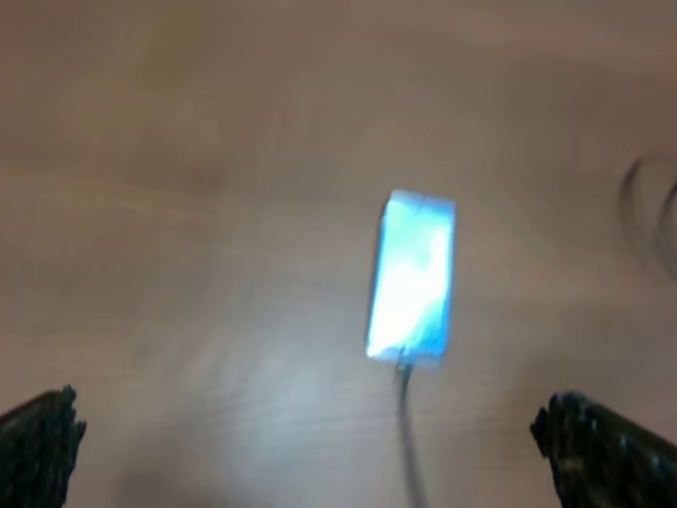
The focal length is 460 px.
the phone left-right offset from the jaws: Right 11.7 cm
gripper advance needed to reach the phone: 33.1 cm
